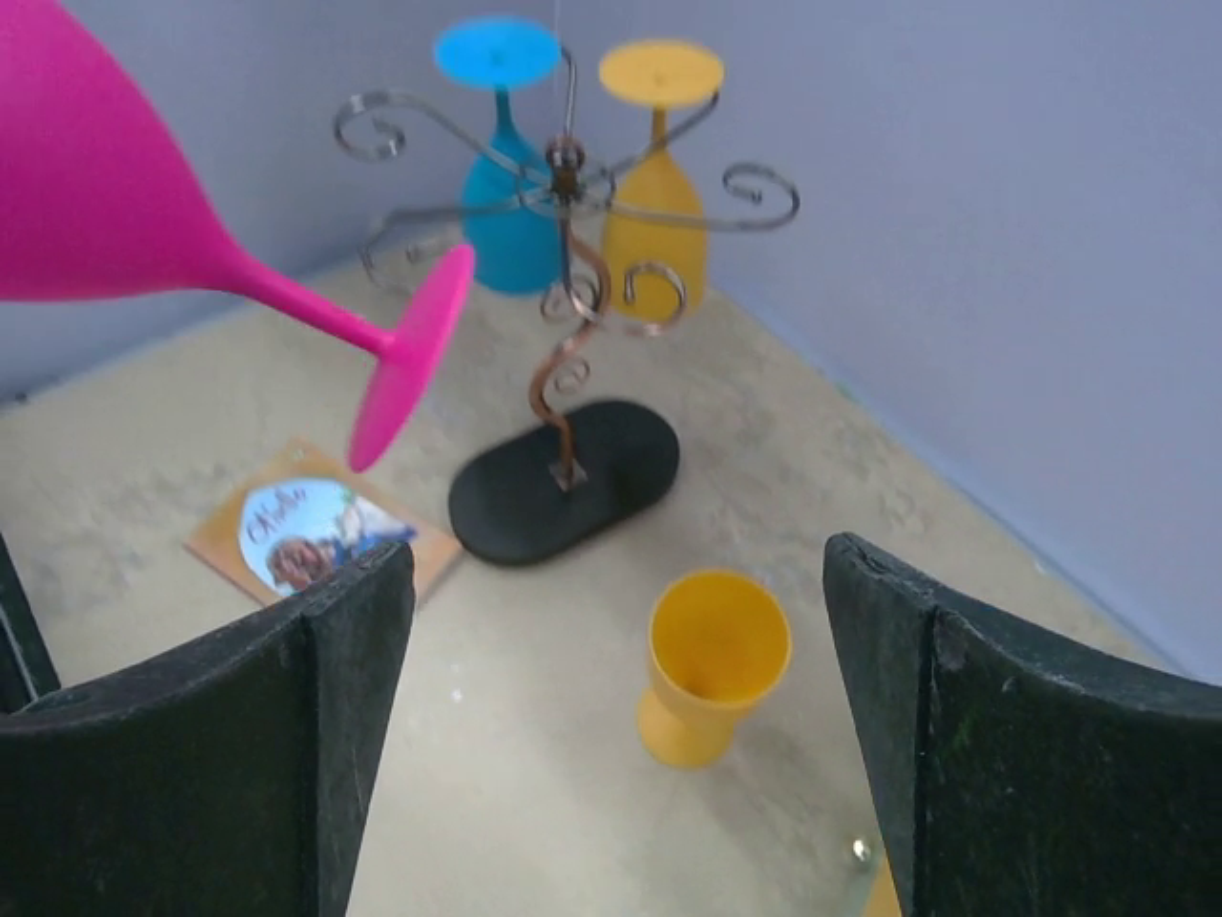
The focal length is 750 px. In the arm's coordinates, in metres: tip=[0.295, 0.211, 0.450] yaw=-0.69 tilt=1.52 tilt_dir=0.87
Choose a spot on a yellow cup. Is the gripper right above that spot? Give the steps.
Yellow cup: pixel (718, 629)
Where the gripper would land: (583, 870)
Error right in the image: about 0.083 m
Error up in the image: about 0.126 m
Image right, in the arm's axes = (cos(yaw), sin(yaw)) = (cos(-0.69), sin(-0.69)) = (0.771, -0.637)
Image up, in the arm's axes = (-sin(yaw), cos(yaw)) = (0.637, 0.771)
Move = error right * image right + error up * image up = 0.083 * (0.771, -0.637) + 0.126 * (0.637, 0.771) = (0.144, 0.044) m
Target = tip + move = (0.295, 0.211) + (0.144, 0.044) = (0.439, 0.255) m
Distance to move = sqrt(0.144^2 + 0.044^2) = 0.151 m
Lined up (within 0.02 m)? 0.151 >= 0.02, so no
